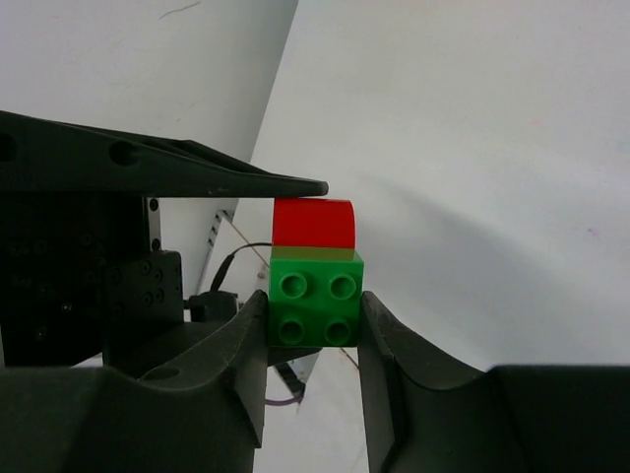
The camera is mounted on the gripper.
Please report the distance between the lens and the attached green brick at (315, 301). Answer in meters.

0.133

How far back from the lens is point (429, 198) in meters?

0.424

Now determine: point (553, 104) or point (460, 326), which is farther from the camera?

point (460, 326)

